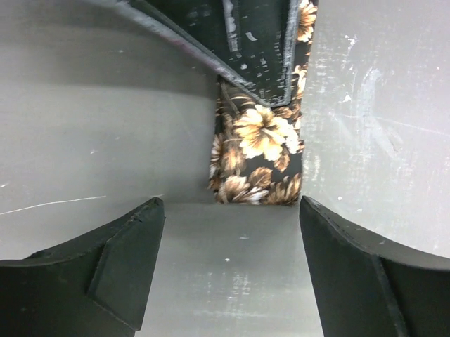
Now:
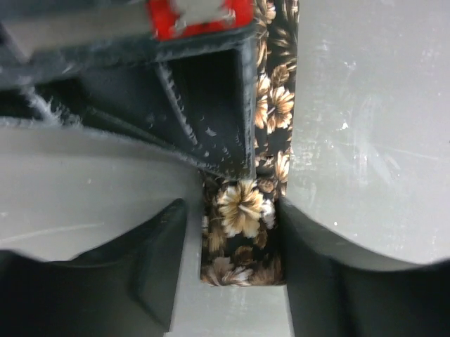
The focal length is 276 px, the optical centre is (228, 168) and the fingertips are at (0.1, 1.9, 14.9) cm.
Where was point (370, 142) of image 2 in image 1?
[373, 114]
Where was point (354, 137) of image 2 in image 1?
[357, 109]
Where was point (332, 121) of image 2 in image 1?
[335, 93]
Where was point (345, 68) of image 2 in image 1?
[347, 41]
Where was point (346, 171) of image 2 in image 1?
[350, 144]
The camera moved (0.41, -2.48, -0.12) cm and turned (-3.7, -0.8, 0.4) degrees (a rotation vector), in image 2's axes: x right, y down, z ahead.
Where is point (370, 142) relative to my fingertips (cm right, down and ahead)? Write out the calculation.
Same point in image 1: (373, 114)
Lens distortion: small
Corrected for the turn = (373, 114) rotated by (3.7, 0.8, -0.4) degrees = (380, 94)
Shift in y = 94 - 142 = -48 px
Pixels from centre = 94 - 168 = -74 px
Depth = (focal length · move down - pixels from centre · move ahead) / shift = (276 · (-2.48) - (-74) · (-0.12)) / (-48) = (-684.48 - 8.88) / (-48) = -693.36 / (-48) = 14.4 cm
Right of the camera = (x - centre x) · depth / focal length = (370 - 228) · 14.4 / 276 = 7.4 cm
Down from the camera = (y - centre y) · depth / focal length = (142 - 168) · 14.4 / 276 = -1.4 cm
From the fingertips = (right, down, depth) - fingertips = (7.4, -1.4, 14.4) - (0.1, 1.9, 14.9) = (7.3, -3.3, -0.5) cm
If I closed now, would that point be between the fingertips? no
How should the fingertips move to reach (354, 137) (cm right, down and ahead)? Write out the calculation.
Same point in image 1: (357, 109)
Lens distortion: small
Corrected for the turn = (357, 109) rotated by (3.7, 0.8, -0.4) degrees = (363, 89)
Shift in y = 89 - 137 = -48 px
Pixels from centre = 89 - 168 = -79 px
Depth = (focal length · move down - pixels from centre · move ahead) / shift = (276 · (-2.48) - (-79) · (-0.12)) / (-48) = (-684.48 - 9.48) / (-48) = -693.96 / (-48) = 14.5 cm
Right of the camera = (x - centre x) · depth / focal length = (354 - 228) · 14.5 / 276 = 6.6 cm
Down from the camera = (y - centre y) · depth / focal length = (137 - 168) · 14.5 / 276 = -1.6 cm
From the fingertips = (right, down, depth) - fingertips = (6.6, -1.6, 14.5) - (0.1, 1.9, 14.9) = (6.5, -3.5, -0.4) cm
If I closed now, would that point be between the fingertips? no
